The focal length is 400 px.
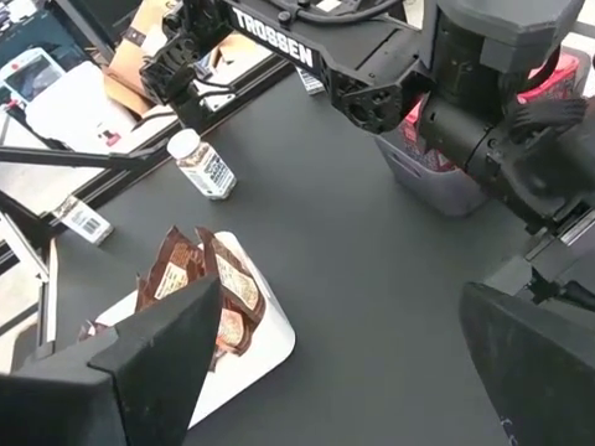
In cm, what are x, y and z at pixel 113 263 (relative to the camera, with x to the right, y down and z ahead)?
(-29.0, 6.3, 63.5)

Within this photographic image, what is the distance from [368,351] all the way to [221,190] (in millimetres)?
328

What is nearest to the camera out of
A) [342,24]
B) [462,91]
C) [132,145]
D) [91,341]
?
[91,341]

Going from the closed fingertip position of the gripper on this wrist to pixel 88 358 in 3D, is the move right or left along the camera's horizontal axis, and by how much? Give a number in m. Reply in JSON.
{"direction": "left", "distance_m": 0.045}

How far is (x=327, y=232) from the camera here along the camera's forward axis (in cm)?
49.0

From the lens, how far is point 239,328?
15.25 inches

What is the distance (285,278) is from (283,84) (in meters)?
0.419

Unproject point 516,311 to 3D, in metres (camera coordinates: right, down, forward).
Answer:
(0.047, 0.019, 0.084)

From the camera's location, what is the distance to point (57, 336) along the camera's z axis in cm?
58.6

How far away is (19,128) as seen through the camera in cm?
377.1

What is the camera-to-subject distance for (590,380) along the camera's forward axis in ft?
0.207

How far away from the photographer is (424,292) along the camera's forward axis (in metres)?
0.393

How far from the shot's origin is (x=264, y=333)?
14.64 inches

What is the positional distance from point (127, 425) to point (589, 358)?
75mm

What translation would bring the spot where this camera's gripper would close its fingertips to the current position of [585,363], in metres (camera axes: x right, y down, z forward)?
(0.034, 0.004, -0.045)

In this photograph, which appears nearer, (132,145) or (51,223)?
(51,223)

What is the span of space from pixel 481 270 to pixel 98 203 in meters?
0.669

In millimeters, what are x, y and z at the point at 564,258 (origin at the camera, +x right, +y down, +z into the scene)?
(149, 20, 218)

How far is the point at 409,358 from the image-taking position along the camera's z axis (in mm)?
362

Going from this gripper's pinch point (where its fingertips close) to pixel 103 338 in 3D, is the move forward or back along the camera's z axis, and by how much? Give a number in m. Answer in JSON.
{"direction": "back", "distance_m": 0.040}

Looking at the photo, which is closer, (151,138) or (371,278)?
(371,278)

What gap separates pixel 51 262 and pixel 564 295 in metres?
0.763

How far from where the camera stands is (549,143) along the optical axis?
0.663 feet

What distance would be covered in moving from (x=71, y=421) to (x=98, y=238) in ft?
2.278

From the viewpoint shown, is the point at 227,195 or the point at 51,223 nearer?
the point at 227,195

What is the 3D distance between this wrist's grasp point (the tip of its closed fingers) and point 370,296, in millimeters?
318

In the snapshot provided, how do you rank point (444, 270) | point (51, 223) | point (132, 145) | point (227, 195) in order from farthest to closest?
1. point (132, 145)
2. point (51, 223)
3. point (227, 195)
4. point (444, 270)
